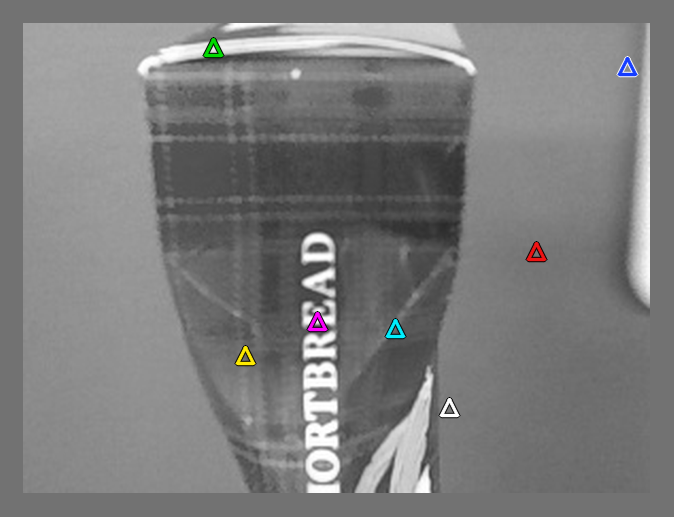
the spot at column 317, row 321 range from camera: 0.110 meters
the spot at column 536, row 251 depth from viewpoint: 0.480 meters
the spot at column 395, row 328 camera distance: 0.111 meters
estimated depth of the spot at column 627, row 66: 0.454 meters
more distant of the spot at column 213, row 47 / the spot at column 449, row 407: the spot at column 449, row 407
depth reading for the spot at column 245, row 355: 0.112 meters
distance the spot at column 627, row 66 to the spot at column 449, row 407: 0.226 meters
